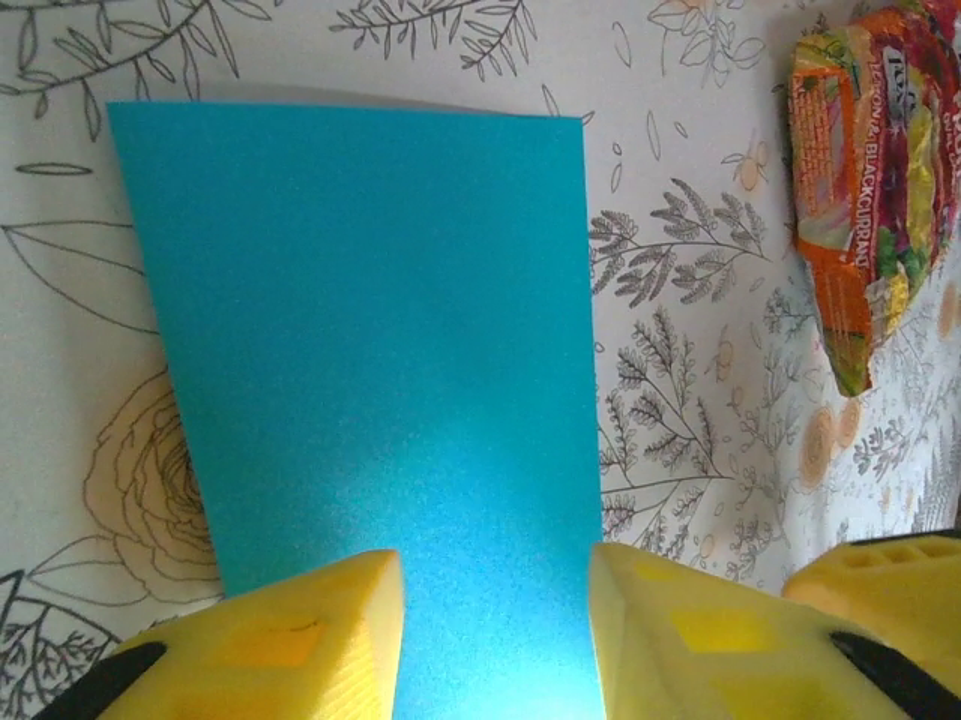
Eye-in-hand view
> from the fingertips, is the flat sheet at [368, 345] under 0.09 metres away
yep
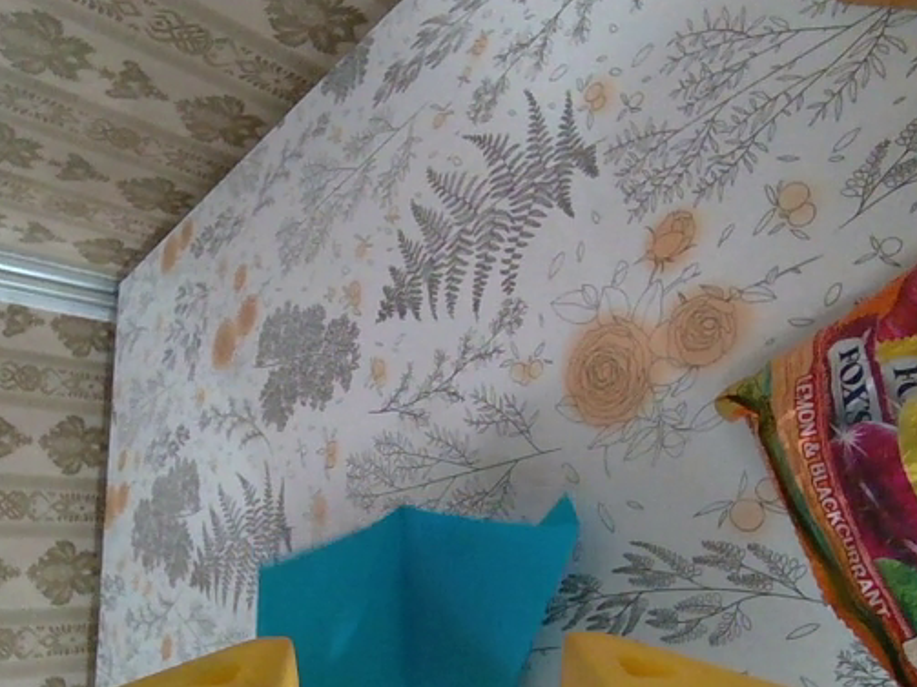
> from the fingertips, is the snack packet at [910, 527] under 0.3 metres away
yep
